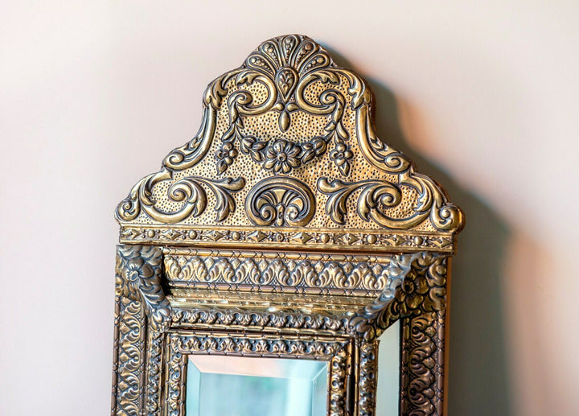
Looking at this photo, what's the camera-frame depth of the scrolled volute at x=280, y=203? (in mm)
864
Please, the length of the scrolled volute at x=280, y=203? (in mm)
62
